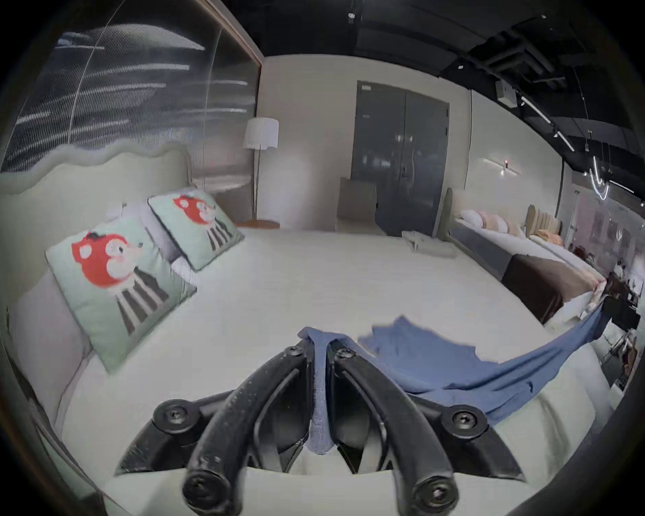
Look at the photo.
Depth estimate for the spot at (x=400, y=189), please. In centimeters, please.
~256.7 centimeters.
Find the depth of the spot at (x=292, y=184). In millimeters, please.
~2557 millimeters.
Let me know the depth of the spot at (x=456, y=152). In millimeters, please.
~2227 millimeters.
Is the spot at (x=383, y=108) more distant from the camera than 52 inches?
Yes.
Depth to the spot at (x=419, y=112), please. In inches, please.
~80.3 inches.
